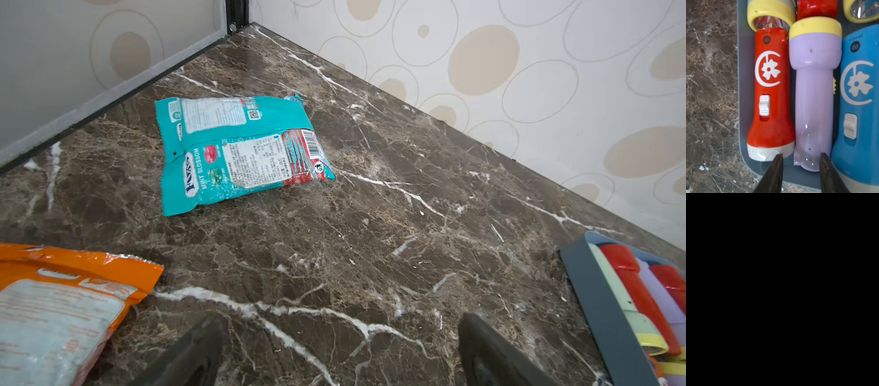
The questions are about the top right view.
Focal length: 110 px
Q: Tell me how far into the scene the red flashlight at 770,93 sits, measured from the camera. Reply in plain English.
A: Roughly 0.108 m from the viewpoint.
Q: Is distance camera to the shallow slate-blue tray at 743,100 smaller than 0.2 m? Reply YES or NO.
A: YES
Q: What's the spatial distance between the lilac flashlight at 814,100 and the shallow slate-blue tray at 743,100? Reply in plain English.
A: Best guess: 0.070 m.
